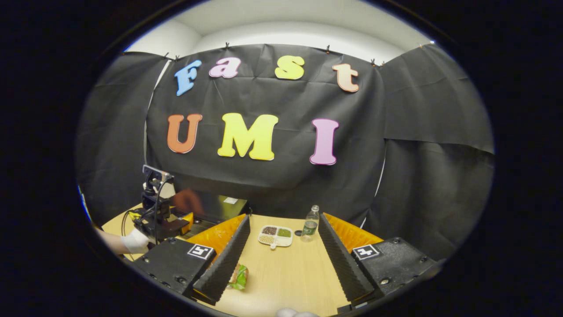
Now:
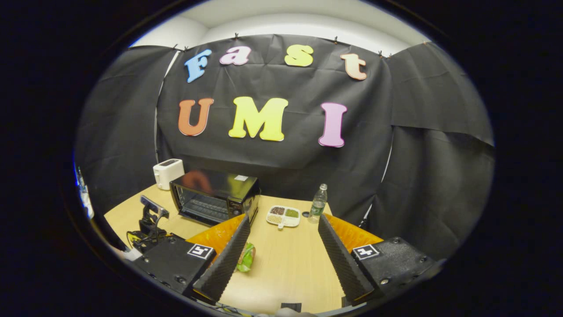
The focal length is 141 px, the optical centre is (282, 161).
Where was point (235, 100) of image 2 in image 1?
[223, 117]
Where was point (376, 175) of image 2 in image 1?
[369, 189]
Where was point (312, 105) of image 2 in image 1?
[302, 122]
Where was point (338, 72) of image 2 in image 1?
[329, 85]
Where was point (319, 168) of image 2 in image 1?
[311, 186]
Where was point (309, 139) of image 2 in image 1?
[300, 157]
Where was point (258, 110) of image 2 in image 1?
[248, 127]
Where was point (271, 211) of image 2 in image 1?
[262, 231]
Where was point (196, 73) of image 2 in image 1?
[186, 85]
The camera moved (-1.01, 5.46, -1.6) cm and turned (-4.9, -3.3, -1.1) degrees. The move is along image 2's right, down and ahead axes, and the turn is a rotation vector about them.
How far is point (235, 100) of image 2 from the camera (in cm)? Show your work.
Same point in image 1: (223, 117)
Lens distortion: too large to triangulate
Depth ≈ 75.5 cm
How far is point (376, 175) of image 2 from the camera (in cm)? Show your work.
Same point in image 1: (369, 189)
Lens distortion: too large to triangulate
Depth ≈ 80.3 cm
